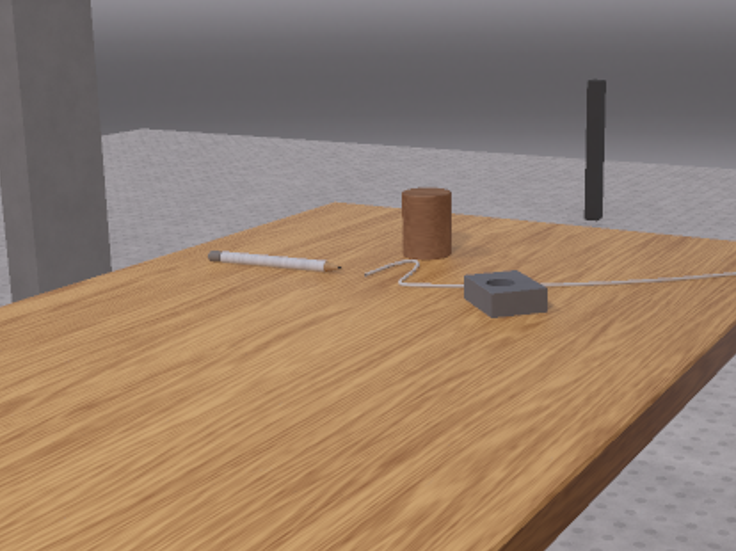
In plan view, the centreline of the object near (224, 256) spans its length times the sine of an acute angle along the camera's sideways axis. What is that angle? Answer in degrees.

64

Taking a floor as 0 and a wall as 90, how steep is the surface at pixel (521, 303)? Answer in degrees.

90

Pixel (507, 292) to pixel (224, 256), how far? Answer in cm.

31.8

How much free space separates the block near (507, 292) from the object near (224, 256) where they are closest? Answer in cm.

14.1

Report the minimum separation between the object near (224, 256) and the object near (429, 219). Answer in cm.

8.2

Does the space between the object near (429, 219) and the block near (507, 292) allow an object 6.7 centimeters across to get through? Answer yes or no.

Yes.

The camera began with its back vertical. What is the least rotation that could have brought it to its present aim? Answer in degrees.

14

